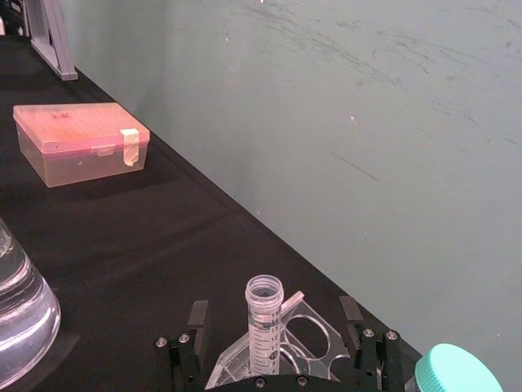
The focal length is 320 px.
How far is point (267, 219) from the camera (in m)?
0.871
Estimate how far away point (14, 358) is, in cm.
18.4
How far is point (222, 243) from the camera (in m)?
0.347
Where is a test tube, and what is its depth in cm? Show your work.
Pixel: (263, 322)
Edges: (248, 325), (280, 325)
Apparent size = 280 - 248 = 32 px
True size: about 1.6 cm
Distance = focal length * true size / apparent size = 320 * 1.6 / 32 = 16.0 cm
